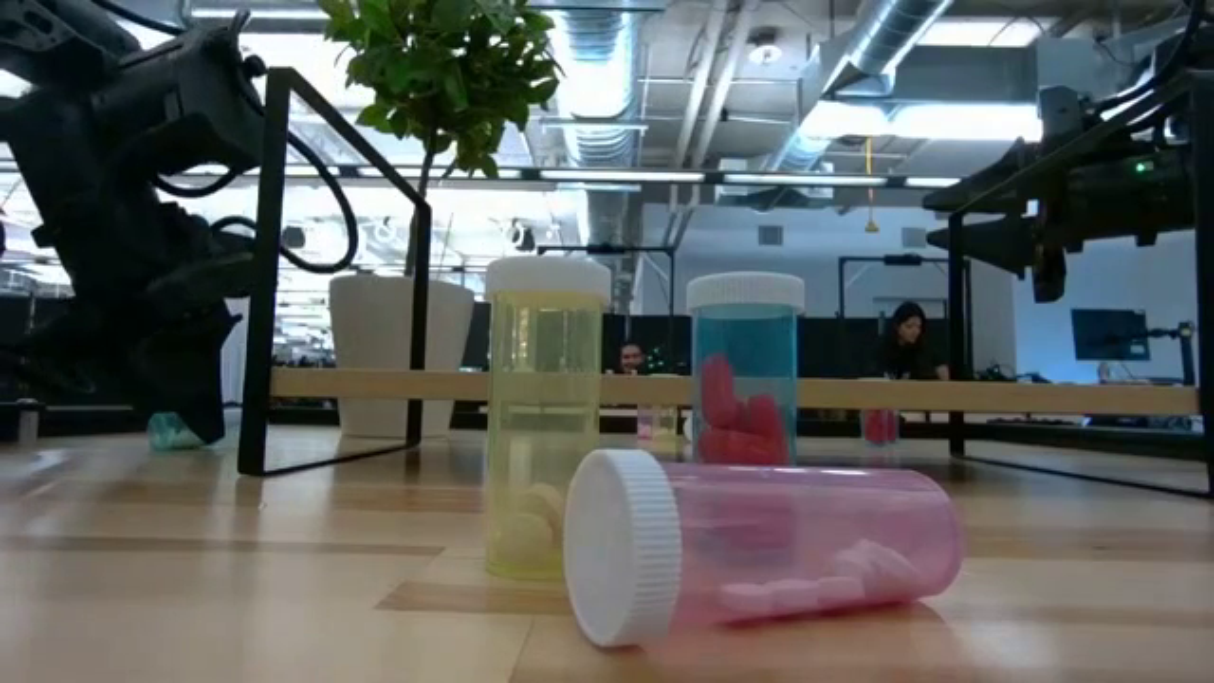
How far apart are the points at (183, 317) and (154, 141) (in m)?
0.097
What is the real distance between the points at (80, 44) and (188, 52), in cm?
5.7
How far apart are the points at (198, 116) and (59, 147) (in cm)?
8.1
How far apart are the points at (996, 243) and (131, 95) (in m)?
0.598
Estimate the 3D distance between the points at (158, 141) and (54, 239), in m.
0.085
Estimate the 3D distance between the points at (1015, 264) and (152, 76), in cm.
59.3
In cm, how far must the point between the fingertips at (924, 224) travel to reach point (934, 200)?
3.0
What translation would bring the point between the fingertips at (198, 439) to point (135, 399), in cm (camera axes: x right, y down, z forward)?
-2.8, -2.6, -1.5
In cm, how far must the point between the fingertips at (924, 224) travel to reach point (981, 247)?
4.8
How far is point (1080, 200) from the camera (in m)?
0.436
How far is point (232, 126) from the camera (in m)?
0.342
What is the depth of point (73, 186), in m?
0.339
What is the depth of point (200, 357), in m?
0.376
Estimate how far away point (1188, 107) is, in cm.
41.7
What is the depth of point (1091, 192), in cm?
43.5
